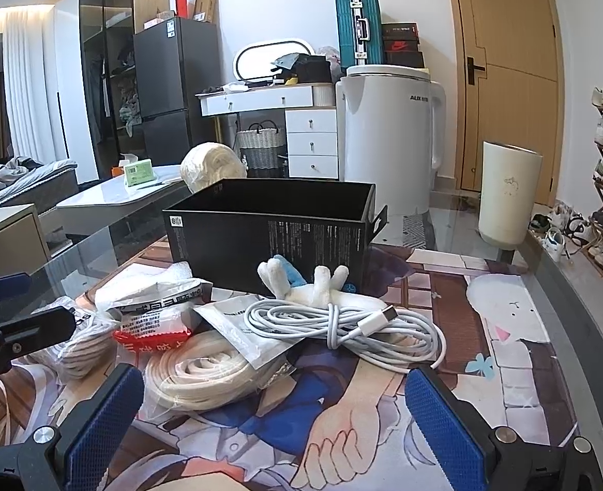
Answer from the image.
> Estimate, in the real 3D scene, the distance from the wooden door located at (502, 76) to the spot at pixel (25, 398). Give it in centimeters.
My estimate is 279.4 cm.
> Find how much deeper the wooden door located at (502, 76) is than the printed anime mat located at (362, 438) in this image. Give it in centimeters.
Depth difference is 165.5 cm.
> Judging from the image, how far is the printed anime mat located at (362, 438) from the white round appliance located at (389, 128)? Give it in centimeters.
Just about 39.6 cm.
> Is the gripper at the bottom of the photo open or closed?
The gripper is open, with its two blue-padded jaws spread wide apart.
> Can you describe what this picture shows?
A gripper faces a table with an illustrated anime-style cover, holding coiled cables, plastic packets, a white glove and an open black box, with household furniture and a door behind.
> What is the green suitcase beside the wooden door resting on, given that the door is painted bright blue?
The door is light brown, not blue.
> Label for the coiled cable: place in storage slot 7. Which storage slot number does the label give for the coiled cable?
The label says the coiled cable goes in storage slot 7.
